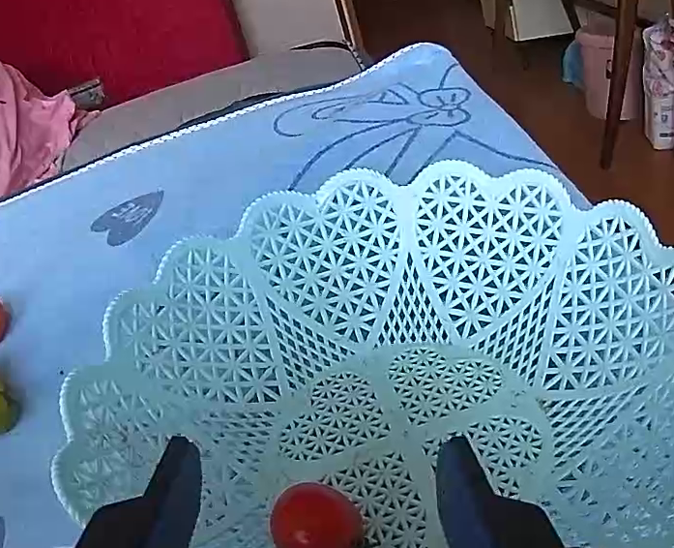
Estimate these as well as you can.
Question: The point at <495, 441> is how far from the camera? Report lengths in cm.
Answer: around 20.2 centimetres

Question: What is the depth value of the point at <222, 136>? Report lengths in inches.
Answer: around 20.2 inches

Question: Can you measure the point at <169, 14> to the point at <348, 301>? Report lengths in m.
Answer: around 3.034 metres

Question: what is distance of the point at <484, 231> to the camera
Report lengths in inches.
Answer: around 10.1 inches

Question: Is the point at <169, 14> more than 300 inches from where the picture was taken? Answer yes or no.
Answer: no

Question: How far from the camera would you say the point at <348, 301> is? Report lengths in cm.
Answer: around 26.5 centimetres

